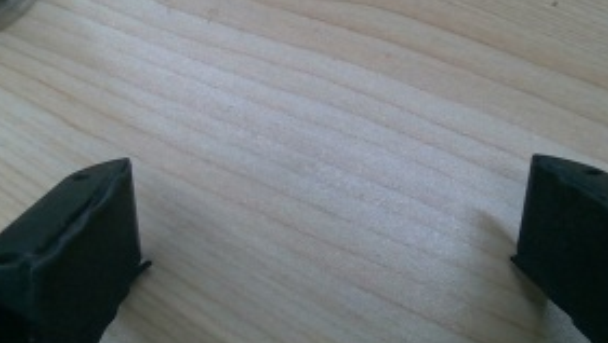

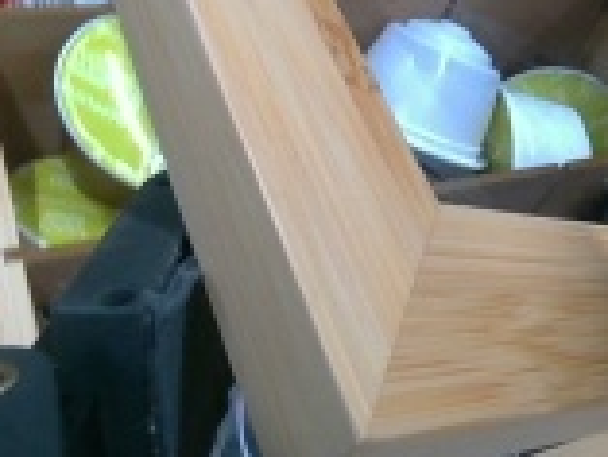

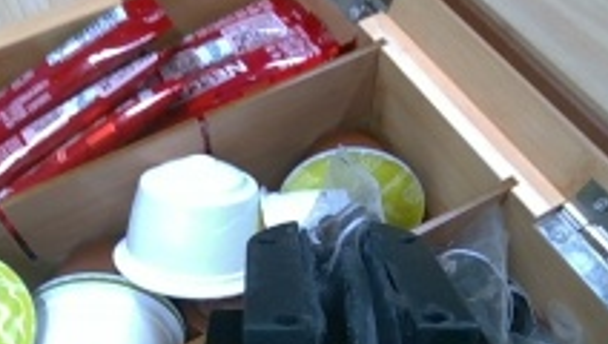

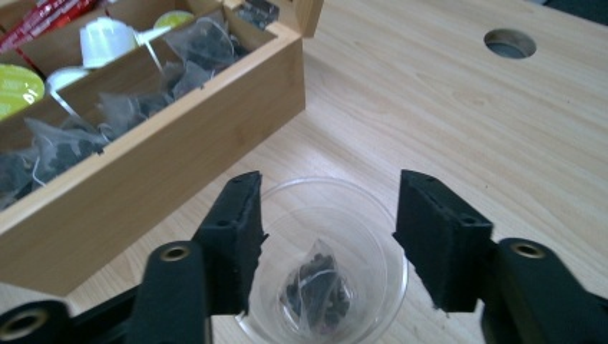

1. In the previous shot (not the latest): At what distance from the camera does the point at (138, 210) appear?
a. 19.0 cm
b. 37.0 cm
a
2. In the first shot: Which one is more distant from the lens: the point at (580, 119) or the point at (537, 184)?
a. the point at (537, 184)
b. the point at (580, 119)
b
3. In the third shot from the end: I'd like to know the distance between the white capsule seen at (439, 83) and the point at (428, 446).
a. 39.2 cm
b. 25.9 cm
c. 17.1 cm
c
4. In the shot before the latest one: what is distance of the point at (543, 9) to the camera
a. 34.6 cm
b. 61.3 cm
a
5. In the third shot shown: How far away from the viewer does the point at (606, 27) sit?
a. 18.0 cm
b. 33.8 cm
b
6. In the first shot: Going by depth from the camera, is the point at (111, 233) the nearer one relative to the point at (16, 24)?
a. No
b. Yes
b
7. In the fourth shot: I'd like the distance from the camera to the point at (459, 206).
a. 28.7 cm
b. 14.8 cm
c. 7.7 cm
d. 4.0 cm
c
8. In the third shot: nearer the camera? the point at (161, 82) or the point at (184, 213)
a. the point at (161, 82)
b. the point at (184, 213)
b
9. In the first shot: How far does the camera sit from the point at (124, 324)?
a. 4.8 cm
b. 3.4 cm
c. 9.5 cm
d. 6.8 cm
c
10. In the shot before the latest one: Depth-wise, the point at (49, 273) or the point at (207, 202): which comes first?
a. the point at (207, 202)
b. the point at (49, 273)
a
